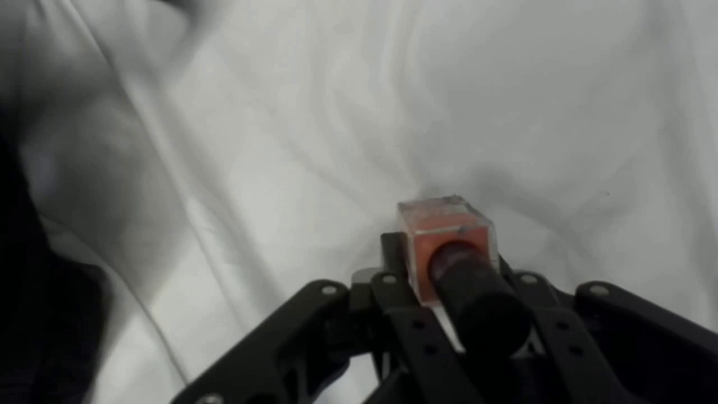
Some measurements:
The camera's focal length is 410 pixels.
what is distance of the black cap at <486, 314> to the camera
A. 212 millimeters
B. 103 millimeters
B. 103 millimeters
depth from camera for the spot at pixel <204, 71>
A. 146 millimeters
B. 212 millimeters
B. 212 millimeters
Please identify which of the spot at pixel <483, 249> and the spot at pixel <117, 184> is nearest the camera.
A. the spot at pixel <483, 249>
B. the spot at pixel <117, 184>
A. the spot at pixel <483, 249>
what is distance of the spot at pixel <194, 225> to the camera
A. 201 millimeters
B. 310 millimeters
A. 201 millimeters
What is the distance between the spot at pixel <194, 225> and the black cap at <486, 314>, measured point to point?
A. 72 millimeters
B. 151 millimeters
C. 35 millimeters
B. 151 millimeters
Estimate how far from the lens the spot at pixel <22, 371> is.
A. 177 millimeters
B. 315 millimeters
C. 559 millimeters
A. 177 millimeters
